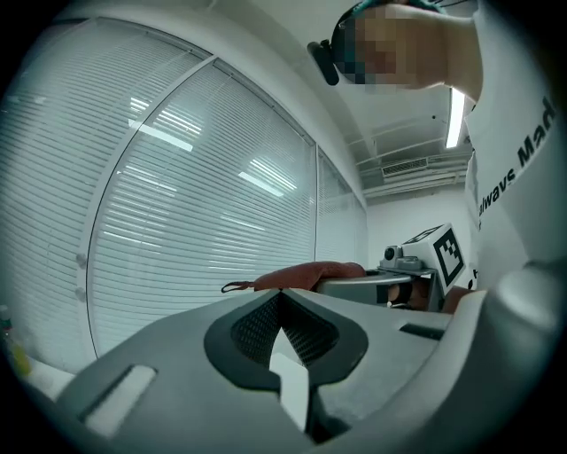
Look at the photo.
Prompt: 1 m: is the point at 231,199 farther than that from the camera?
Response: no

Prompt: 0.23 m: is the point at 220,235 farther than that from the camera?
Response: yes

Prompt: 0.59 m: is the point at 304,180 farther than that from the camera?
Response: yes

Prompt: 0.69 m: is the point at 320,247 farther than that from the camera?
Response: yes

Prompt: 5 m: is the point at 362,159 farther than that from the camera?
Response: no

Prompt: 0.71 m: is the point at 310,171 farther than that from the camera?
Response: yes

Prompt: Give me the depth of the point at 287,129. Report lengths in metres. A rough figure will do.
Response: 0.90 m

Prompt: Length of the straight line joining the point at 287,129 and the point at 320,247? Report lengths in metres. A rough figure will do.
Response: 0.94 m

